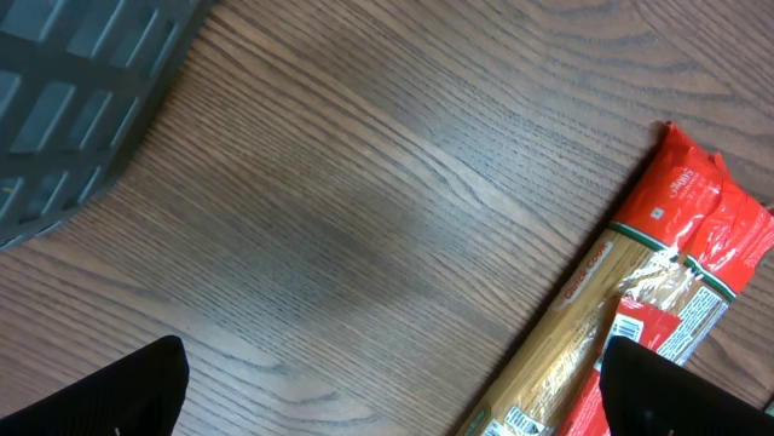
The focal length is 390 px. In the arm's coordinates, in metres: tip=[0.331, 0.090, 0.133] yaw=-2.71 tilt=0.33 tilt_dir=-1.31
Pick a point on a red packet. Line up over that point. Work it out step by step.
Red packet: pixel (646, 325)
Spot straight below the gripper: (373, 243)
Gap right in the picture ~ 0.145 m
Gap up in the picture ~ -0.036 m
Picture right, in the arm's axes = (cos(yaw), sin(yaw)) = (cos(-2.71), sin(-2.71)) = (-0.908, -0.418)
Picture up, in the arm's axes = (-sin(yaw), cos(yaw)) = (0.418, -0.908)
Move = gap right * picture right + gap up * picture up = 0.145 * (-0.908, -0.418) + (-0.036) * (0.418, -0.908) = (-0.147, -0.028) m
Target = tip + move = (0.331, 0.090) + (-0.147, -0.028) = (0.184, 0.062) m
Distance to move = sqrt((-0.147)**2 + (-0.028)**2) = 0.150 m
Lined up already (within 0.02 m)? 0.150 >= 0.02, so no
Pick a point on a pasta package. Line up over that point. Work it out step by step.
Pasta package: pixel (683, 242)
Spot straight below the gripper: (373, 243)
Gap right in the picture ~ 0.166 m
Gap up in the picture ~ 0.007 m
Picture right, in the arm's axes = (cos(yaw), sin(yaw)) = (cos(-2.71), sin(-2.71)) = (-0.908, -0.418)
Picture up, in the arm's axes = (-sin(yaw), cos(yaw)) = (0.418, -0.908)
Move = gap right * picture right + gap up * picture up = 0.166 * (-0.908, -0.418) + 0.007 * (0.418, -0.908) = (-0.148, -0.076) m
Target = tip + move = (0.331, 0.090) + (-0.148, -0.076) = (0.183, 0.014) m
Distance to move = sqrt((-0.148)**2 + (-0.076)**2) = 0.166 m
Lined up already (within 0.02 m)? 0.166 >= 0.02, so no
